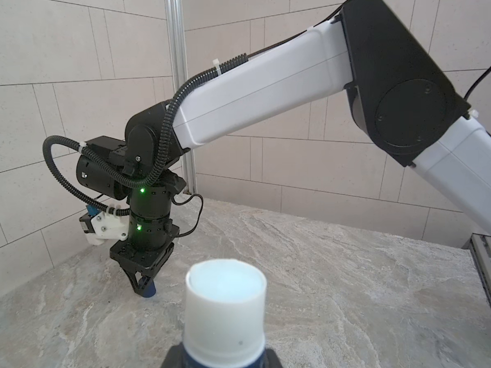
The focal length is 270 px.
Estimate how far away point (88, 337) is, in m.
0.402
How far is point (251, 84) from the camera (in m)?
0.267
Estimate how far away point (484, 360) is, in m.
0.335
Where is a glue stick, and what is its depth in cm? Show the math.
Pixel: (225, 284)
Endpoints: (183, 344), (264, 347)
Apparent size = sqrt((264 - 183)**2 + (347 - 344)**2) = 81 px
Actual size ~ 2.3 cm
Distance = focal length * actual size / apparent size = 270 * 2.3 / 81 = 7.7 cm
